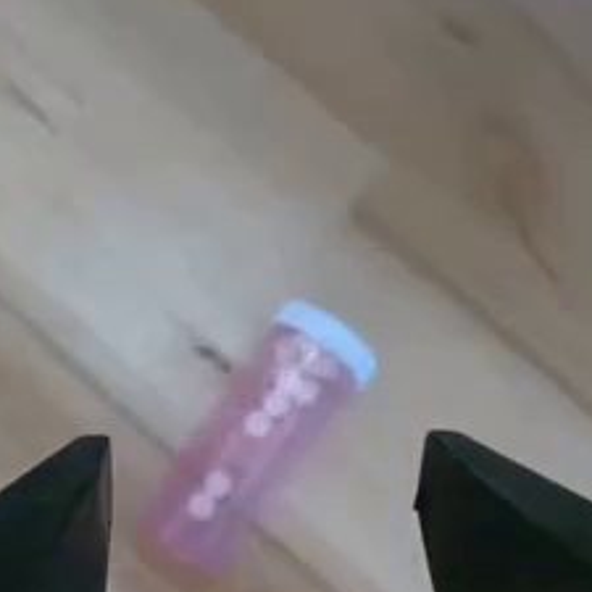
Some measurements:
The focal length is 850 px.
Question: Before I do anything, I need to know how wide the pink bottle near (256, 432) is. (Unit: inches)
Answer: It measures about 1 in.

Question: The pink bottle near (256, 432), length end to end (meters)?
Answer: Around 0.07 m long.

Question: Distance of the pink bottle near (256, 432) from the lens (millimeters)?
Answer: That's 209 mm.

